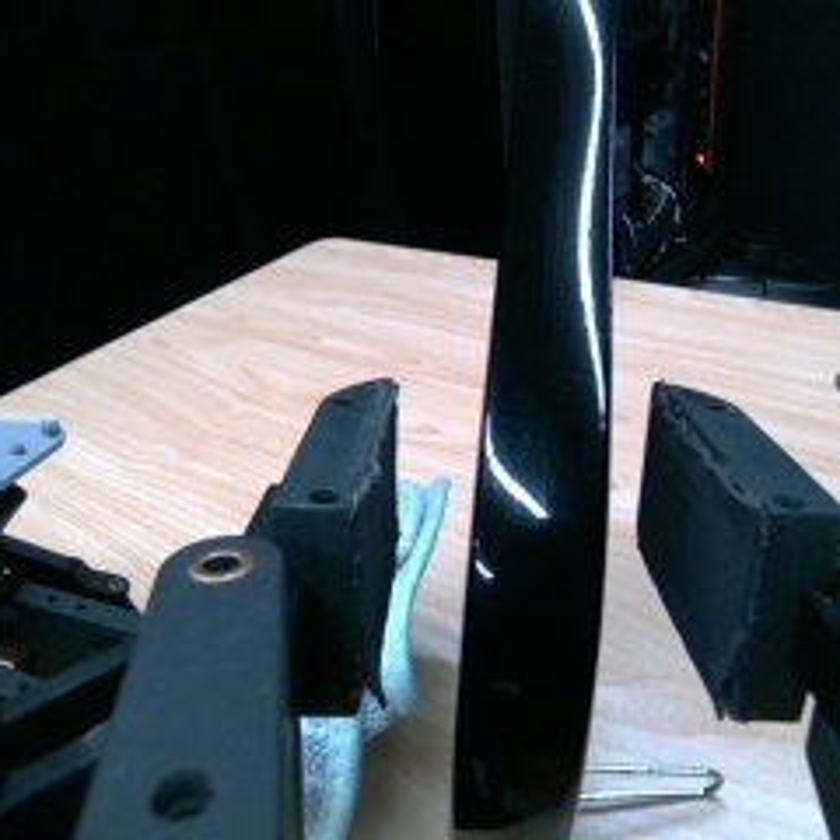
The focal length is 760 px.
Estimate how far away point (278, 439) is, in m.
0.471
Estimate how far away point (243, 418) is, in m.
0.500
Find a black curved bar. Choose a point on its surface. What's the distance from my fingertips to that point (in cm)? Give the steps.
Where the fingertips would meet: pixel (517, 463), depth ≈ 11.2 cm
Black curved bar: pixel (533, 607), depth ≈ 8.5 cm
Ahead = object depth - fingertip depth = 8.5 - 11.2 = -2.7 cm
Right of the fingertips ≈ 0.0 cm
Down from the fingertips ≈ 1.5 cm
Total distance = √(ahead² + right² + down²) = √((-2.7)² + 0.0² + 1.5²) = 3.1 cm
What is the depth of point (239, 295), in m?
0.687
